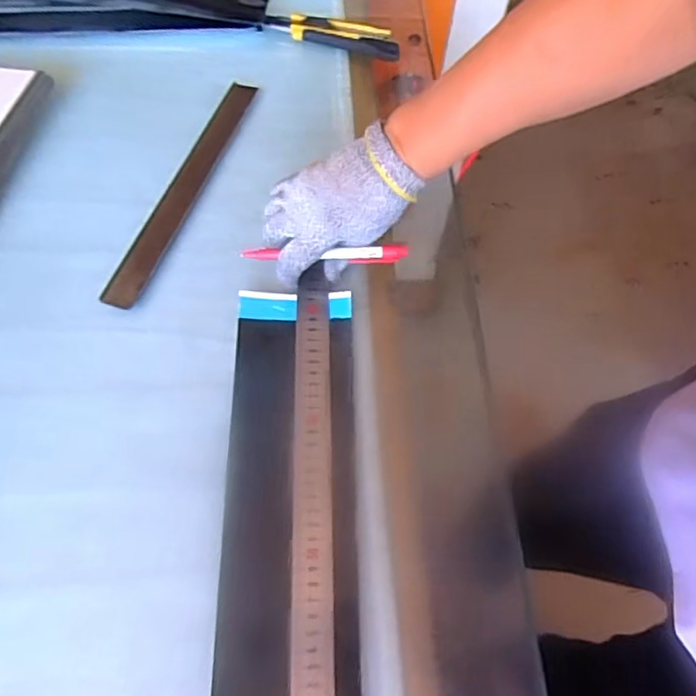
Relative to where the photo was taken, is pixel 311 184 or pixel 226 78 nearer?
pixel 311 184

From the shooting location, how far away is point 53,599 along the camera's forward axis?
1.328 ft

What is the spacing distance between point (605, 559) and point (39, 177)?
698 millimetres

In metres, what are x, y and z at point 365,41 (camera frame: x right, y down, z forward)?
(0.020, -0.342, 0.663)

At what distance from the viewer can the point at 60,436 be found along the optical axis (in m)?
0.458

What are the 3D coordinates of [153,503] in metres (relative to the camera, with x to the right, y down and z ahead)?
(-0.144, 0.116, 0.441)

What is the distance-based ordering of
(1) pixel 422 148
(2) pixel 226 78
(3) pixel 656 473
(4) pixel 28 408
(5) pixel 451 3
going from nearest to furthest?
1. (3) pixel 656 473
2. (1) pixel 422 148
3. (4) pixel 28 408
4. (2) pixel 226 78
5. (5) pixel 451 3

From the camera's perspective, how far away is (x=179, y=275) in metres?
0.536

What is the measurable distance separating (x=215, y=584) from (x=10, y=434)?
0.198 m

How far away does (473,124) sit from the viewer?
39.7 centimetres

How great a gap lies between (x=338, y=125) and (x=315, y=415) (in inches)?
13.28

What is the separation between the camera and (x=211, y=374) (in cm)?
48.7

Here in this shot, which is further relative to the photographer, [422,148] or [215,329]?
[215,329]

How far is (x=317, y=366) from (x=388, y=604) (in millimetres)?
187

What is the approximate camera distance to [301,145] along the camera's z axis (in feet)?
2.040

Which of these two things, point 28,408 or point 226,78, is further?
point 226,78

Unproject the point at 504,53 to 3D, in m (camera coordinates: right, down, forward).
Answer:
(0.098, -0.184, 0.368)

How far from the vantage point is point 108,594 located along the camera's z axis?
0.408 m

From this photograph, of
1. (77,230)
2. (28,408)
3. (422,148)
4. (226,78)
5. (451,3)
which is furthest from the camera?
(451,3)

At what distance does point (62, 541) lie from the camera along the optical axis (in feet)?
1.391

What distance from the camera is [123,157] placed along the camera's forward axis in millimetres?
606

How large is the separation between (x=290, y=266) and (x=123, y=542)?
24.0 centimetres

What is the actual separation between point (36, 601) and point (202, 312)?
0.818 ft
